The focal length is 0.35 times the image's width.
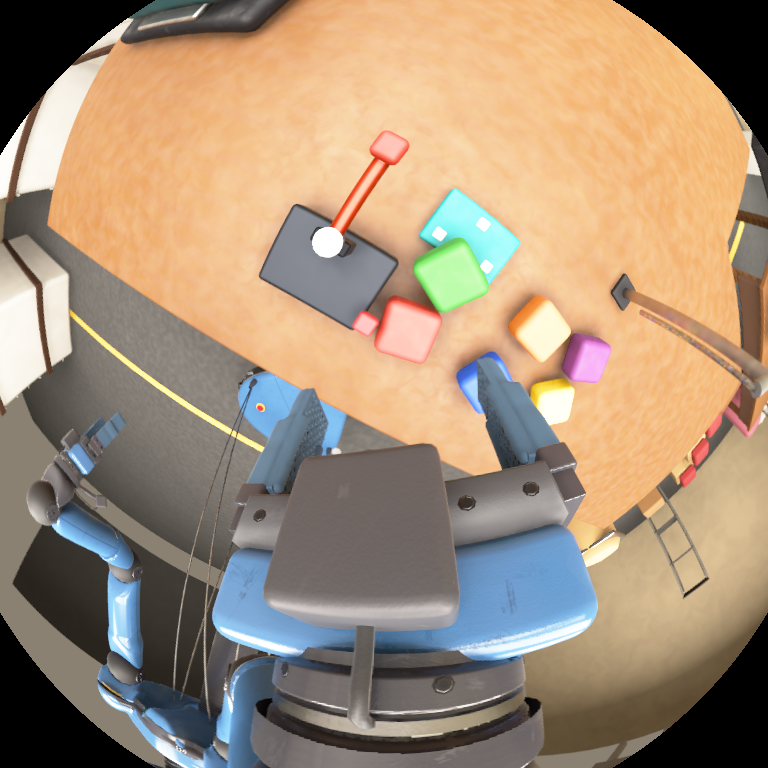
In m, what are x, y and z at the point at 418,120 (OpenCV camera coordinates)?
(0.052, -0.400, 0.267)

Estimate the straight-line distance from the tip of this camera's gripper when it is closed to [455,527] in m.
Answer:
0.10

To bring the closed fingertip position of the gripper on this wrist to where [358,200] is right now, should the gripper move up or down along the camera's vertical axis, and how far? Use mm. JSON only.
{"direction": "up", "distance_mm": 208}

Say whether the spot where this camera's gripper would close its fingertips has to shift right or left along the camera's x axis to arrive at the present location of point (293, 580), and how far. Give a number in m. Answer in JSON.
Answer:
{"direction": "left", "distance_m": 0.022}

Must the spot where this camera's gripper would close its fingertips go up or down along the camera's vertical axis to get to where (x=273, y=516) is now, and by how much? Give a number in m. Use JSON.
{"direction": "down", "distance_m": 0.034}

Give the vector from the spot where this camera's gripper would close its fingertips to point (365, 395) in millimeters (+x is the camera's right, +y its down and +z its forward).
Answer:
(-44, 17, 367)

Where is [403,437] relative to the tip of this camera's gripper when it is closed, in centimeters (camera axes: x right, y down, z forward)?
(3.5, 11.1, 42.1)

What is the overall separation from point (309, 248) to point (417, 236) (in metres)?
0.16

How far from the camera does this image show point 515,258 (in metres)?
0.38

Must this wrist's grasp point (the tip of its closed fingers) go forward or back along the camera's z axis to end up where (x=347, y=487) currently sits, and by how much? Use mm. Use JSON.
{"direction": "back", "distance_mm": 110}

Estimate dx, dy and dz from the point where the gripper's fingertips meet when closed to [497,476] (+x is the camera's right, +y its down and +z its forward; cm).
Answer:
(2.3, 2.0, -9.1)

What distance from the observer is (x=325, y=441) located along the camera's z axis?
1.28 metres

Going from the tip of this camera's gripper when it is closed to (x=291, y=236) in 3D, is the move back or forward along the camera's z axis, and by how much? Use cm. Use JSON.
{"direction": "forward", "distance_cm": 17.1}

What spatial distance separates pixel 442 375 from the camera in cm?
49.7

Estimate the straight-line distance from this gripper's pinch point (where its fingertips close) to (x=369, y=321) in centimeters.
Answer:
23.1

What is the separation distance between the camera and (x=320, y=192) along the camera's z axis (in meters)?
0.34

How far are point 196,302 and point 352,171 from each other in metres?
0.38

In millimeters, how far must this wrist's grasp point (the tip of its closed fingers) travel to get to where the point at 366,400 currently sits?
376

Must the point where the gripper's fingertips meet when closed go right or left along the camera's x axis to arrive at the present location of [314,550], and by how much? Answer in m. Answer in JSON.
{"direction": "left", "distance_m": 0.019}

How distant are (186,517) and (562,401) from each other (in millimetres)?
4014
